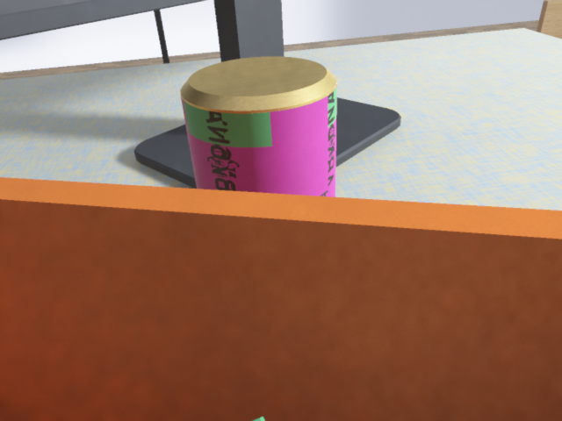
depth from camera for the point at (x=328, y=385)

12.8 cm

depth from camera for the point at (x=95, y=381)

15.1 cm

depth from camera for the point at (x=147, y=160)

39.1 cm

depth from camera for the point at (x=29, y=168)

40.9 cm

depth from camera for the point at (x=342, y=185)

35.3 cm

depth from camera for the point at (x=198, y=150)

18.7 cm

